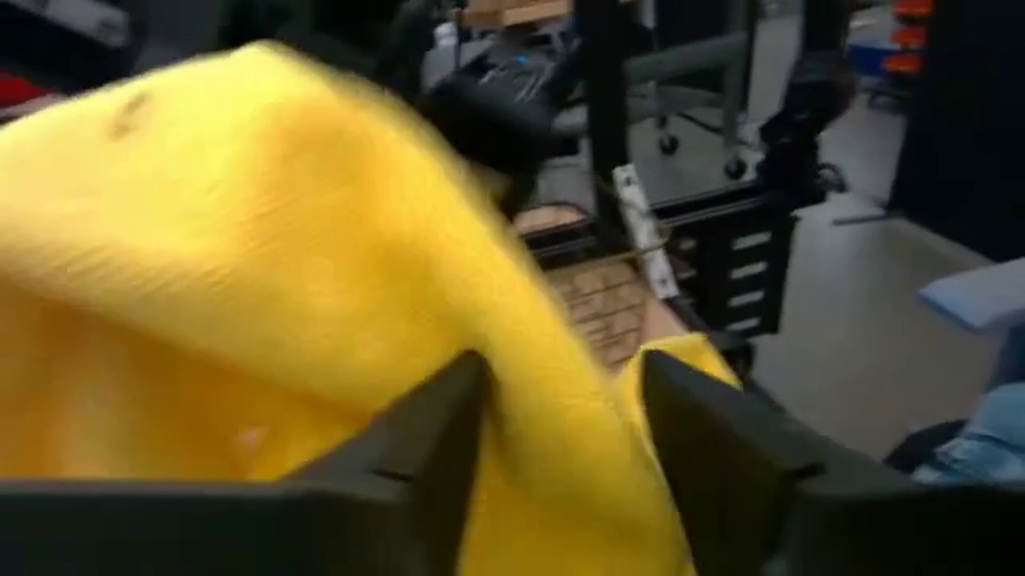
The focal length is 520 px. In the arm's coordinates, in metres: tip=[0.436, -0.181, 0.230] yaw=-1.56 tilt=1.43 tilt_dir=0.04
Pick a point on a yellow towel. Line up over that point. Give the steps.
Yellow towel: pixel (265, 258)
Going straight down, the gripper lands at: (564, 383)
Error right in the picture ≈ -0.053 m
Error up in the picture ≈ 0.001 m
Picture right, in the arm's axes = (cos(yaw), sin(yaw)) = (cos(-1.56), sin(-1.56)) = (0.011, -1.000)
Picture up, in the arm's axes = (-sin(yaw), cos(yaw)) = (1.000, 0.011)
Move = error right · picture right + error up · picture up = -0.053 · (0.011, -1.000) + 0.001 · (1.000, 0.011) = (0.000, 0.053) m
Target = tip + move = (0.436, -0.181) + (0.000, 0.053) = (0.436, -0.128) m
Length of the move = √(0.000² + 0.053²) = 0.053 m
Already lined up (within 0.02 m)? 0.053 ≥ 0.02, so no
